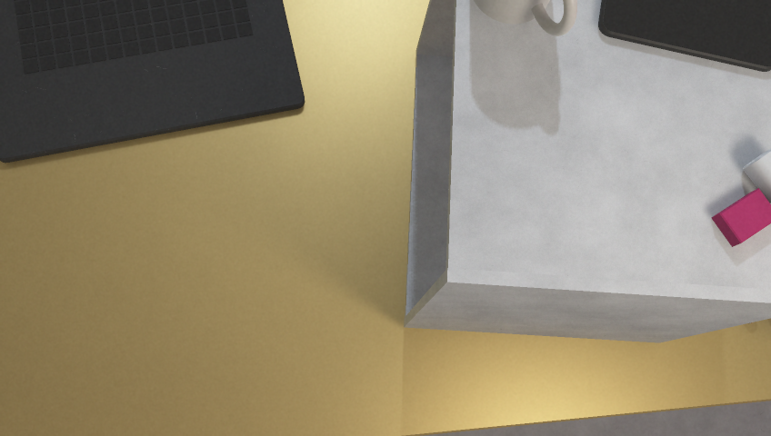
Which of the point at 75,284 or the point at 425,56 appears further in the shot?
the point at 425,56

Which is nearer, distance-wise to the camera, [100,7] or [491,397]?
[491,397]

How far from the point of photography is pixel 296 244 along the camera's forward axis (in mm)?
886

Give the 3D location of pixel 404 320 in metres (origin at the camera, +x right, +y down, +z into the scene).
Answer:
(0.021, 0.114, 0.875)

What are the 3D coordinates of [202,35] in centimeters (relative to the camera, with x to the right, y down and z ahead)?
(-21.6, -21.5, 92.5)

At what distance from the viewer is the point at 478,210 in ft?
1.971

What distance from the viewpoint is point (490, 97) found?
0.625m

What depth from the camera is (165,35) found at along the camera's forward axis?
3.026 ft

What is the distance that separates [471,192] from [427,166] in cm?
31.0

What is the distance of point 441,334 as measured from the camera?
0.875 m

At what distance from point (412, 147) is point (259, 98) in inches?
7.37

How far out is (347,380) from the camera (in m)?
0.854

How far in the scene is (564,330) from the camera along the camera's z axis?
0.825 m

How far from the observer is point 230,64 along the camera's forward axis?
920mm

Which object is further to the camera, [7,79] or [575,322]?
[7,79]

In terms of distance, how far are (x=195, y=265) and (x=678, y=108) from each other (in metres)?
0.526

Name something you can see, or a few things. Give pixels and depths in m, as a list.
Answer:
- block (744, 217): 0.602 m

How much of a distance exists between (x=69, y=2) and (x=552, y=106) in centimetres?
60.7
